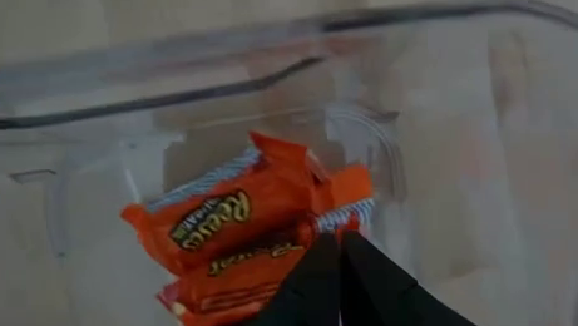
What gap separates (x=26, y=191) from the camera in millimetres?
164

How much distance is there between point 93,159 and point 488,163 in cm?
16.0

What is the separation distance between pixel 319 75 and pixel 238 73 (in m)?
0.03

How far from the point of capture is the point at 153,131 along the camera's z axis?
16.2 centimetres

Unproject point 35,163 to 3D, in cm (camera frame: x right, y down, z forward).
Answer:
(-10.2, 0.0, 16.3)

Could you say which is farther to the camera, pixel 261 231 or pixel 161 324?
pixel 161 324

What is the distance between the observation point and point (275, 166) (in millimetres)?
143

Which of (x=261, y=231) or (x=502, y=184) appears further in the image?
(x=502, y=184)

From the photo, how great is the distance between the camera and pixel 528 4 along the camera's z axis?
0.521ft

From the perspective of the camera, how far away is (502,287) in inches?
6.78

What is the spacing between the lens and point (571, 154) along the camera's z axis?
166mm

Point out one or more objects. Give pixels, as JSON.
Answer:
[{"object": "clear bin", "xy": [538, 137]}]

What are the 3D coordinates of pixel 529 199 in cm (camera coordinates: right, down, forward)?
(10.0, 1.5, 16.8)

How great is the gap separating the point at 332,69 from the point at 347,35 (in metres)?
0.01

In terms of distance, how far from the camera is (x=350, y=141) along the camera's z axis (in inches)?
6.42

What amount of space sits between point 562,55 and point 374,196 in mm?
93

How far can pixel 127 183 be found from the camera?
0.16 m
